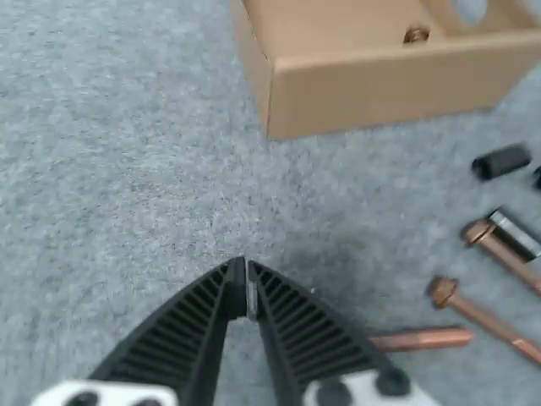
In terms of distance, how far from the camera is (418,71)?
0.787 feet

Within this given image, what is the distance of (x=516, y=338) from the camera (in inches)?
7.96

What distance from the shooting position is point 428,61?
234 millimetres

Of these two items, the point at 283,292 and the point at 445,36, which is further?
the point at 445,36

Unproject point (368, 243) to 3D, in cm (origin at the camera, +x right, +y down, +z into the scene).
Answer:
(6.1, 2.5, 23.6)

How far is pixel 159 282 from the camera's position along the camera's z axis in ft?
0.70

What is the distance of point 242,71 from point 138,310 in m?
0.20

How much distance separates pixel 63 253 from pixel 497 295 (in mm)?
253

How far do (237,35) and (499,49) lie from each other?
178 millimetres

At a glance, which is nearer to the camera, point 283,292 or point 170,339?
point 170,339

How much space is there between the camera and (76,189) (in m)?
0.24

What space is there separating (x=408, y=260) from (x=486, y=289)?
1.85 inches

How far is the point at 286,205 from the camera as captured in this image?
24.5cm

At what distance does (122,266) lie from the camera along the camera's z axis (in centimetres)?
21.8

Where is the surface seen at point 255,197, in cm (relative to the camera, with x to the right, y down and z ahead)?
(-0.9, -0.3, 24.7)

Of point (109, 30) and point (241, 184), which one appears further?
point (109, 30)

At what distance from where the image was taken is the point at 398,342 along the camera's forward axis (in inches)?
7.76

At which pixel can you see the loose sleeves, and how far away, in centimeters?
(500, 162), 25.5 centimeters
